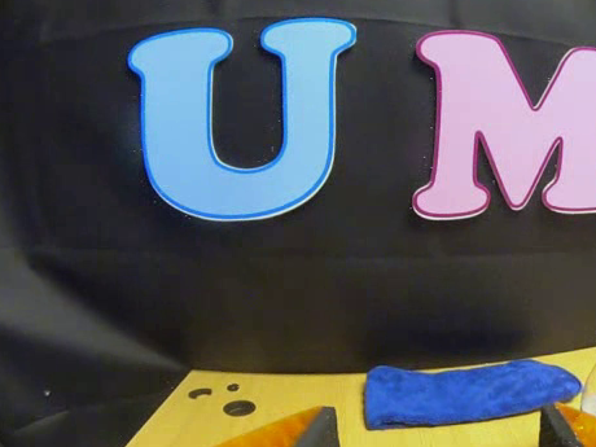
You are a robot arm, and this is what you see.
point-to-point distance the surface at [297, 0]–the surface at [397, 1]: 14 centimeters
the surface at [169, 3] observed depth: 54 centimeters
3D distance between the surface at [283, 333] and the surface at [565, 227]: 51 centimeters
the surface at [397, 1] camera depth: 51 centimeters
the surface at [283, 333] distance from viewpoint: 67 centimeters
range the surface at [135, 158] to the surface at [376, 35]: 41 centimeters
